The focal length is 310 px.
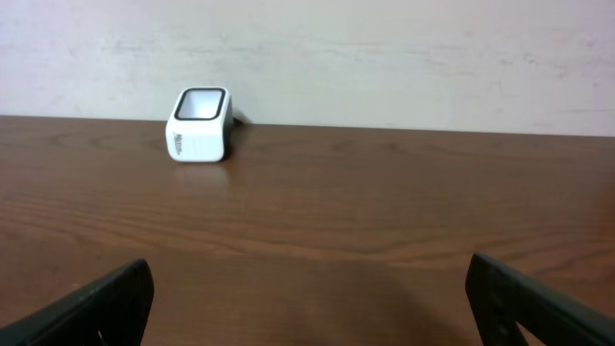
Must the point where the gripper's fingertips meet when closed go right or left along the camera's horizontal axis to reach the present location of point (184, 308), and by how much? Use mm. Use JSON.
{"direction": "left", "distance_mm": 104}

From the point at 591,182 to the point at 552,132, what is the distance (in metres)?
0.163

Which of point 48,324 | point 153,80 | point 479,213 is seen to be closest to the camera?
point 48,324

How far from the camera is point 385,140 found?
54.3 cm

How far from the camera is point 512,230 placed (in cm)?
34.6

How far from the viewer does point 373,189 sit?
1.364 ft

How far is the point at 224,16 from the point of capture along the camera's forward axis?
0.520 meters

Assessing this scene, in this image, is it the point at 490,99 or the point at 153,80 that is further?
the point at 153,80

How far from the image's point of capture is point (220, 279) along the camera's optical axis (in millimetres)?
293

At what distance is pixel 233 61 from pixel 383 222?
38.8 cm

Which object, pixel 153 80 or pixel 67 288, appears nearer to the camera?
pixel 67 288

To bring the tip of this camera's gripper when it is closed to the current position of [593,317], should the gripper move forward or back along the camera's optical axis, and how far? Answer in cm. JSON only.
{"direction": "back", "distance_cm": 3.4}

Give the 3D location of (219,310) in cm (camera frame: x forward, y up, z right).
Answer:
(26.4, -11.8, -7.2)

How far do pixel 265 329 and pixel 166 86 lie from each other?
1.652 feet

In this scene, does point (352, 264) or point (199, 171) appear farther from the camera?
point (199, 171)

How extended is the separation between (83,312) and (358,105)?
54.6 centimetres

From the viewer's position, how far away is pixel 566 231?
0.343m

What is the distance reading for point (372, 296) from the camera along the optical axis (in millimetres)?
274

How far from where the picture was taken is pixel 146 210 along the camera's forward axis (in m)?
0.384

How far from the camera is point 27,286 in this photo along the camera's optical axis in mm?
287

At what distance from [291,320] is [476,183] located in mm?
319

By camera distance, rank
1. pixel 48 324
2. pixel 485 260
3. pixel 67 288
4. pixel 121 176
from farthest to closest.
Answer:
pixel 121 176, pixel 67 288, pixel 485 260, pixel 48 324

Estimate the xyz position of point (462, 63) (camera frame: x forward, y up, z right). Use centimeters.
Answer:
(51.7, 18.0, 26.4)

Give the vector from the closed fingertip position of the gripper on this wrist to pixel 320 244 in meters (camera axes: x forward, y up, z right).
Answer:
(0.235, -0.042, 0.017)

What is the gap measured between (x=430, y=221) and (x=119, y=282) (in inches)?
13.45

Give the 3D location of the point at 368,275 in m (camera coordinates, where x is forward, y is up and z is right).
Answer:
(0.294, -0.098, 0.060)

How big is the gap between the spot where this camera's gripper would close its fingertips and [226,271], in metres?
0.228
